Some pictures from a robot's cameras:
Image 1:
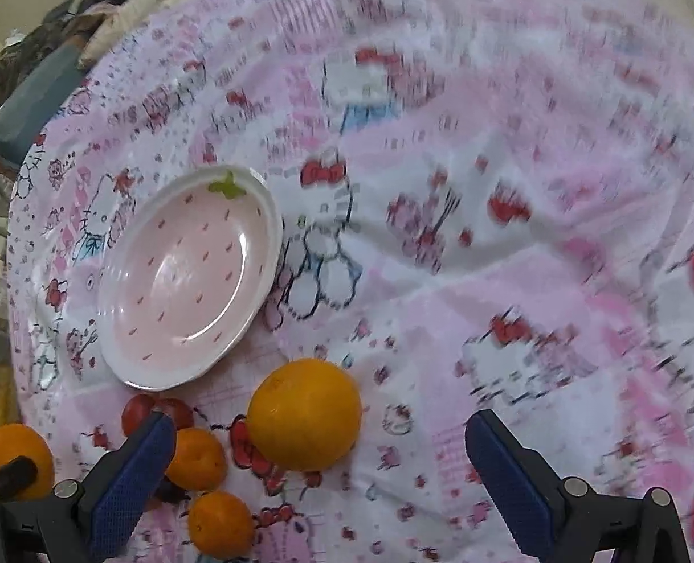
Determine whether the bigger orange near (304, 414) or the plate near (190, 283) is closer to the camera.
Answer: the bigger orange
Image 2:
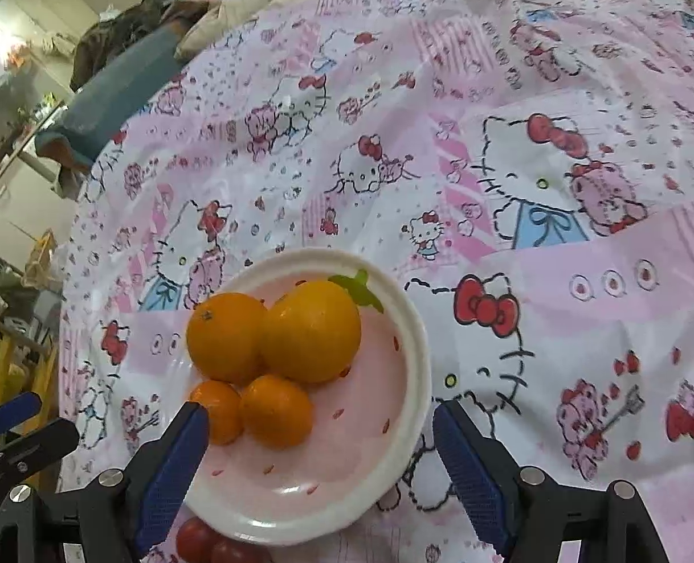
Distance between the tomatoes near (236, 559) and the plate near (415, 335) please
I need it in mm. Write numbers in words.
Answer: one hundred sixty-nine millimetres
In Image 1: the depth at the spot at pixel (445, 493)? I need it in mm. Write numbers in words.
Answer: one hundred forty-nine millimetres
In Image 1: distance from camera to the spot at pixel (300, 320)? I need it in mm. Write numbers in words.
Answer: two hundred seventeen millimetres
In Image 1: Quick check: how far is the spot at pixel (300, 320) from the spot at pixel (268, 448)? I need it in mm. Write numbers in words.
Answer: eighty-three millimetres
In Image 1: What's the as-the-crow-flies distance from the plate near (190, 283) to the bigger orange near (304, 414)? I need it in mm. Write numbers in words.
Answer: one hundred seventy-one millimetres
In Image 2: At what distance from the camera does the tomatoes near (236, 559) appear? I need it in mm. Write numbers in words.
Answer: one hundred forty-nine millimetres
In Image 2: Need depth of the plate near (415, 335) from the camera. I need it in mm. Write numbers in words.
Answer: one hundred eighty-five millimetres
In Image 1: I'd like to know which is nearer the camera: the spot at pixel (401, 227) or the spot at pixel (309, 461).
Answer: the spot at pixel (309, 461)
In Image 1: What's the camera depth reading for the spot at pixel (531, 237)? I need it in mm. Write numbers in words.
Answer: one hundred ninety-five millimetres
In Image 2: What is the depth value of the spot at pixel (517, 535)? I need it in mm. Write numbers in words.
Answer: fifty-eight millimetres
